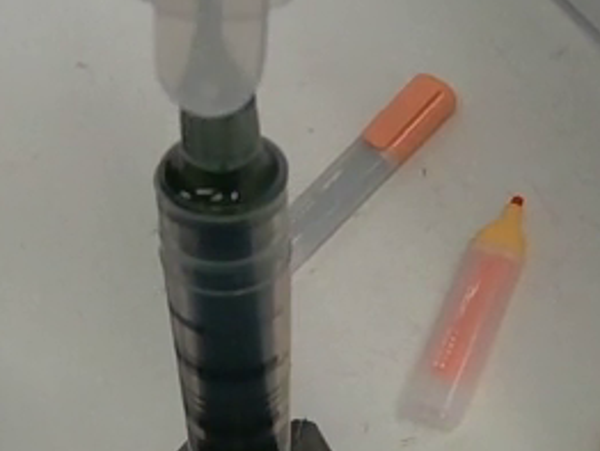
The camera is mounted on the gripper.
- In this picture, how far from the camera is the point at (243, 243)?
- Approx. 6.8 cm
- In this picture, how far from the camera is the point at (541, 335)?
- Approx. 35.2 cm
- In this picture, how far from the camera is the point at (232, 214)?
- Approx. 6.6 cm
